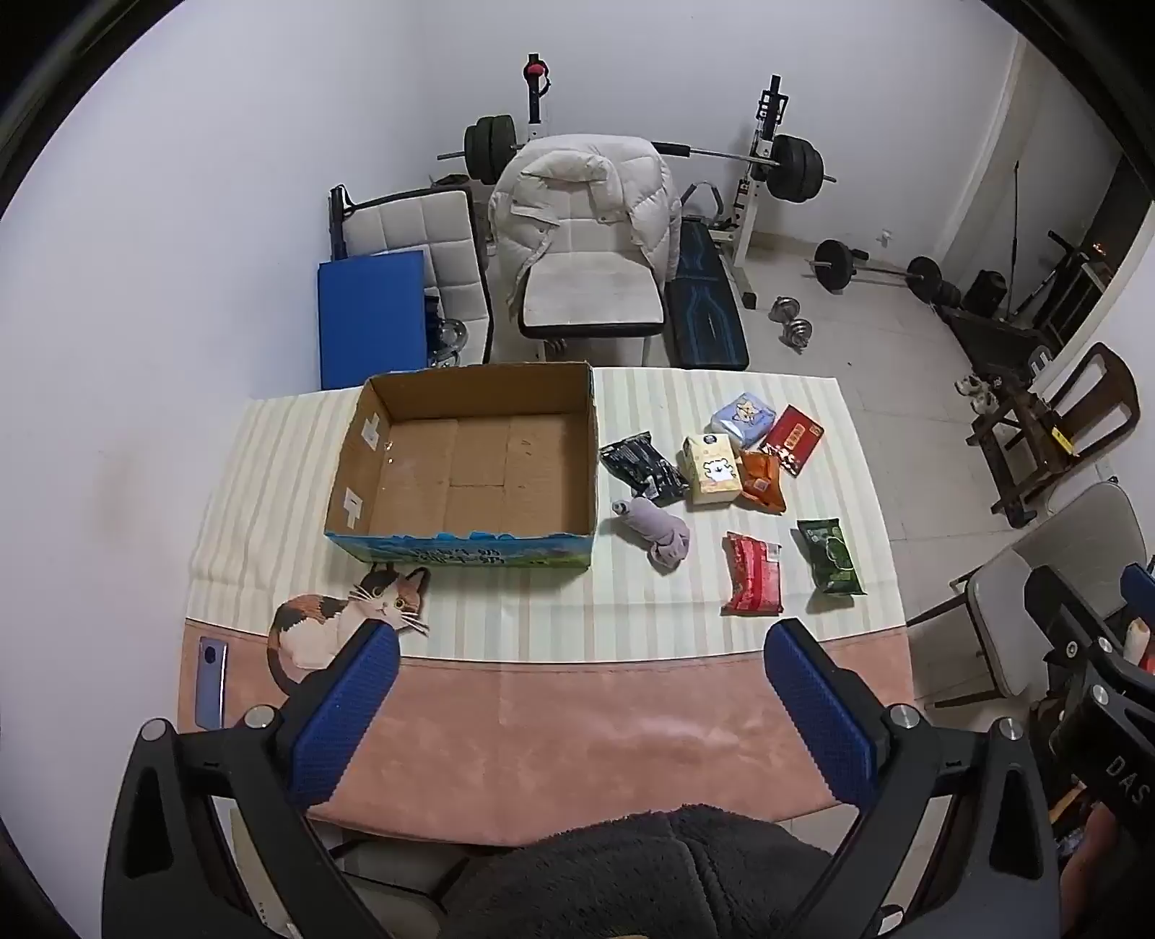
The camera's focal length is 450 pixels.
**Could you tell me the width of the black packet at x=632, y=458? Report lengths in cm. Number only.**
6.3

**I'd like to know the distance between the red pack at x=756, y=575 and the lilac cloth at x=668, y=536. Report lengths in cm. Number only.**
12.8

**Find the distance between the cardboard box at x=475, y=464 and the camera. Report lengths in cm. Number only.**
63.5

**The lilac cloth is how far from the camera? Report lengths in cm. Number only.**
55.9

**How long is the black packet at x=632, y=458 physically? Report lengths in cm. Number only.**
11.5

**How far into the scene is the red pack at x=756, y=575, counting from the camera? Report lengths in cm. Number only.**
53.4

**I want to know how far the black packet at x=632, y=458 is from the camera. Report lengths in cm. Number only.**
62.6

